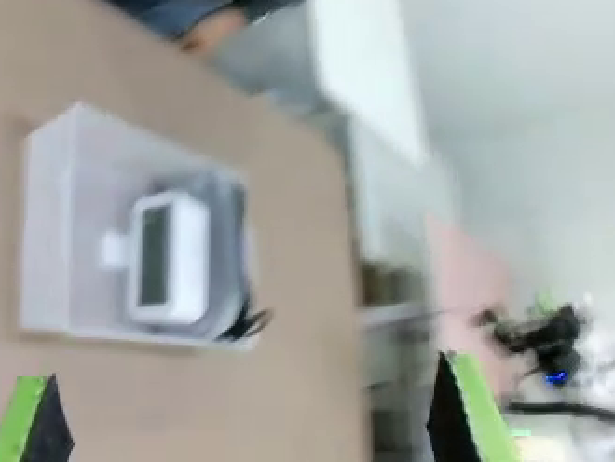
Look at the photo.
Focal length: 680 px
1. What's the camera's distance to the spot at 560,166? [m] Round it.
About 3.28 m from the camera.
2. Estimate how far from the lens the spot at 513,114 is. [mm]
It's about 3316 mm away.
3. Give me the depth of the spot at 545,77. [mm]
2978 mm from the camera.
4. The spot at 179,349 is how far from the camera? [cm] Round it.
I'd estimate 76 cm.
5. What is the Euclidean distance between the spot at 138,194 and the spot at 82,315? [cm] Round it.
Somewhere around 17 cm.
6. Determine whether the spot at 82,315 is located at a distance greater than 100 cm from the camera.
No
